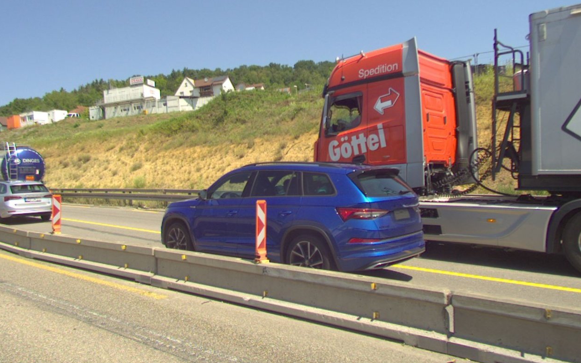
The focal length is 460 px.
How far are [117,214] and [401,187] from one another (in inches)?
638

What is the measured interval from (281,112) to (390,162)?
24.0 meters

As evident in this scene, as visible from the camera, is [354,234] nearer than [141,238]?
Yes

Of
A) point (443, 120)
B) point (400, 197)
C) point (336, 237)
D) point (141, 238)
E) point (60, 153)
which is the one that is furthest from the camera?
point (60, 153)

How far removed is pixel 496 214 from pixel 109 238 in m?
8.77

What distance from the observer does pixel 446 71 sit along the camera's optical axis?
782cm

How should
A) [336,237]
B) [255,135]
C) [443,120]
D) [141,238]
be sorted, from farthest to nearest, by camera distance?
[255,135] > [141,238] > [443,120] > [336,237]

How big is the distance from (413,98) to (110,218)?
12.7 m

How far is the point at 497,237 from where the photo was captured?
290 inches

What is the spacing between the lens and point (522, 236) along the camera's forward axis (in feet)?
23.4

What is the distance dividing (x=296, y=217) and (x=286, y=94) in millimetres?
28727

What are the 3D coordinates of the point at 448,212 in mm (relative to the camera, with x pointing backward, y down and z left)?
(-5881, 370, -1943)

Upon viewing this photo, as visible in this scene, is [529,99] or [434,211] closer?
[434,211]

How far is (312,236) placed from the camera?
5986mm

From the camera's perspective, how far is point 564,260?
24.4 ft

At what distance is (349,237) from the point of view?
5.60 m

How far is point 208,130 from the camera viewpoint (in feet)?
110

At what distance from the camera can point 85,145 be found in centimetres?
4693

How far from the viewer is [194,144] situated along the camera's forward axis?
1297 inches

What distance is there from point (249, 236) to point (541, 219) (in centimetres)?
422

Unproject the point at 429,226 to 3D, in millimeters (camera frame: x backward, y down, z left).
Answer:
(-5463, 494, -1581)

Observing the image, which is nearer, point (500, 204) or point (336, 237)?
point (336, 237)

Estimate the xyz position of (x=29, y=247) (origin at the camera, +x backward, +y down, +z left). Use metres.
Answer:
(-8.83, 1.26, 5.16)
